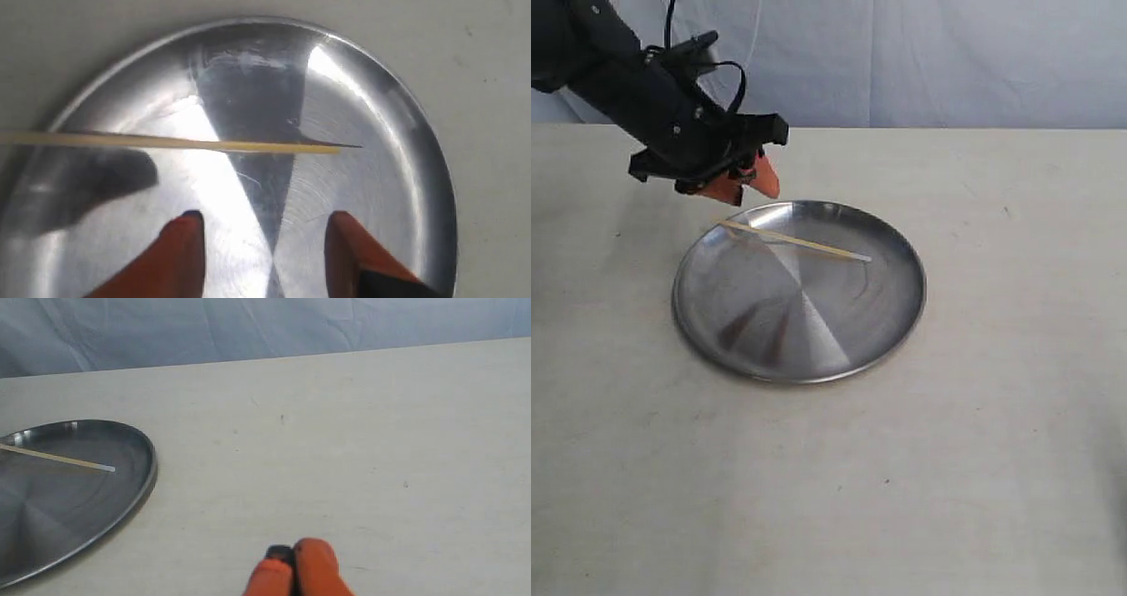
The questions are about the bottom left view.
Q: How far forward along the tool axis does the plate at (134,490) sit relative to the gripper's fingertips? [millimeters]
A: About 298 mm, forward only.
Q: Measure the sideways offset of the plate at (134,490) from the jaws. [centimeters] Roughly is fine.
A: Close to 15 cm to the left.
